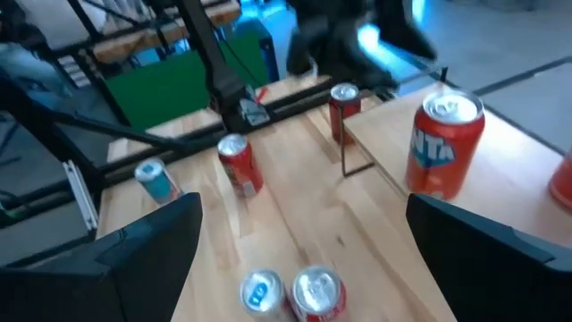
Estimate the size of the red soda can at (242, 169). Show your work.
Actual size ≈ 13.1 cm
Opposite edges: (227, 135), (254, 194)
Size in the image = sqrt((254 - 227)^2 + (194 - 135)^2) = 65 px
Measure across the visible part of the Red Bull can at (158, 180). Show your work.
Actual size ≈ 4.5 cm
Opposite edges: (146, 189), (168, 174)
Size in the image = sqrt((168 - 146)^2 + (189 - 174)^2) = 27 px
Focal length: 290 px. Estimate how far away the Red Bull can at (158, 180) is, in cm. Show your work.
Distance from the camera = focal length * actual size / size in the image = 290 * 4.5 / 27 = 48.3 cm
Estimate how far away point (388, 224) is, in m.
0.501
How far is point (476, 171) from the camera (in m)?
0.371
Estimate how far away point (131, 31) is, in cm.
153.8
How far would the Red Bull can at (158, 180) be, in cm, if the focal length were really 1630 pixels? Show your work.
Distance from the camera = focal length * actual size / size in the image = 1630 * 4.5 / 27 = 271.7 cm
